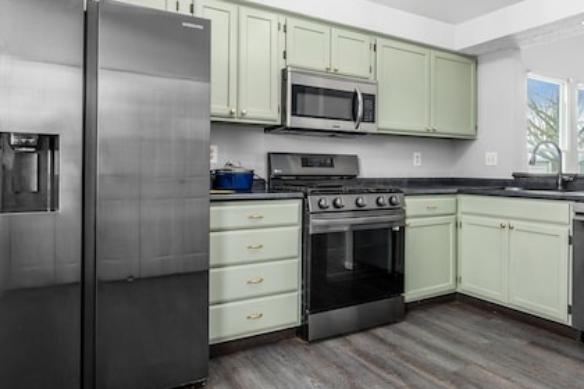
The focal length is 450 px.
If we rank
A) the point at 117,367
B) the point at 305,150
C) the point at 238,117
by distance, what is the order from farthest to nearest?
the point at 305,150 > the point at 238,117 > the point at 117,367

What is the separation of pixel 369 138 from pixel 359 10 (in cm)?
102

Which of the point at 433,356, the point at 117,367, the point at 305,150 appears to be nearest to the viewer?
the point at 117,367

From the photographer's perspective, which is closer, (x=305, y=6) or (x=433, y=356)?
(x=433, y=356)

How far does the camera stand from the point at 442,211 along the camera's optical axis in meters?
3.33

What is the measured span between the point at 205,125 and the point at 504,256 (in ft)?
7.21

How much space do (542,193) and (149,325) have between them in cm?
245

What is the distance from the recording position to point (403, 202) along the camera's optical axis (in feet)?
9.99

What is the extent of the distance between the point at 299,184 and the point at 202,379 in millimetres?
1564

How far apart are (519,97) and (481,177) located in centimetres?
79

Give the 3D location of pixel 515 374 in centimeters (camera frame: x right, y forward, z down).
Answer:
(114, 218, 92)

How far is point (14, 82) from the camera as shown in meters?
1.88

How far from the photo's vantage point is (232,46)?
2897 millimetres

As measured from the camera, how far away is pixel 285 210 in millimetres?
2748

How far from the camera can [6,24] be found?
6.12 ft

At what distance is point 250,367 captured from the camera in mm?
2454

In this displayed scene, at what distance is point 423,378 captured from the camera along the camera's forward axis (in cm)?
220

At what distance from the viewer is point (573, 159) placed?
562 cm

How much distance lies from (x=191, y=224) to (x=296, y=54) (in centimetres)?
152

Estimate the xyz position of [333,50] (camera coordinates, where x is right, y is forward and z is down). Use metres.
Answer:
(0.31, 3.25, -1.05)

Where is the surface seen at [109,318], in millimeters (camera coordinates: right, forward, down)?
(-771, 2070, 533)

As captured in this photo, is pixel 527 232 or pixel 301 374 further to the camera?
pixel 527 232

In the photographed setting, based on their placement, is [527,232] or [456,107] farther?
[456,107]
